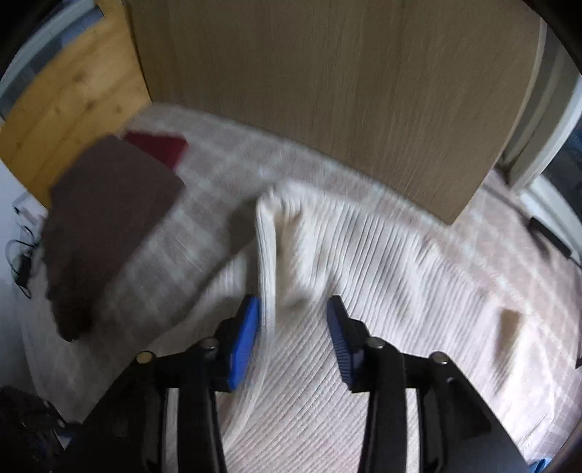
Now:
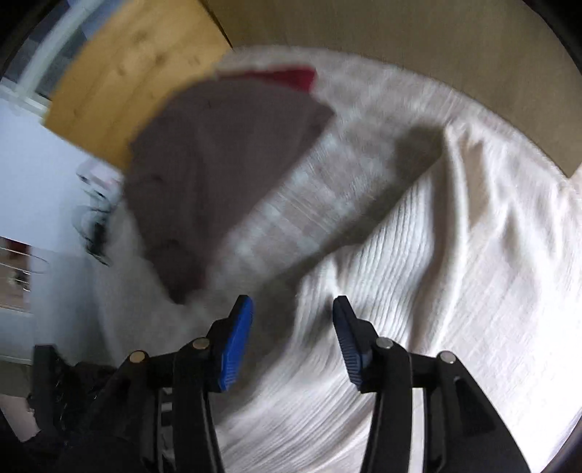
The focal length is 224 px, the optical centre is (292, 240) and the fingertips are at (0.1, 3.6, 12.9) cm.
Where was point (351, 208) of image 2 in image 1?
[181, 276]
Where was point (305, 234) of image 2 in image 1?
[149, 296]
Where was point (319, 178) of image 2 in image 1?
[164, 247]
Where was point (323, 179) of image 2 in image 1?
[166, 248]
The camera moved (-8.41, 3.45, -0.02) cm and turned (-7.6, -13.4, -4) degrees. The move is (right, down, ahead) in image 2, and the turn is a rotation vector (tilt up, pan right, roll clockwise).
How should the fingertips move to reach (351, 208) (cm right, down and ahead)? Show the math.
In image 1: (181, 276)
Lens distortion: too large to triangulate
Depth ≈ 18.8 cm
Right of the camera ≈ 5.2 cm
Down from the camera ≈ -2.7 cm
Offset = (right, down, depth) − fingertips = (5.2, -2.7, 18.8) − (0.1, 3.6, 12.9) = (5.1, -6.3, 5.9) cm
If I closed now, would that point be between the fingertips? no
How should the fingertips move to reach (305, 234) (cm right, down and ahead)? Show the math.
In image 1: (149, 296)
Lens distortion: too large to triangulate
Depth ≈ 19.5 cm
Right of the camera = (x − centre x) × depth ÷ focal length = (305 − 292) × 19.5 ÷ 224 = 1.1 cm
Down from the camera = (y − centre y) × depth ÷ focal length = (234 − 240) × 19.5 ÷ 224 = -0.5 cm
Offset = (right, down, depth) − fingertips = (1.1, -0.5, 19.5) − (0.1, 3.6, 12.9) = (1.0, -4.1, 6.6) cm
If I closed now, would that point be between the fingertips? no
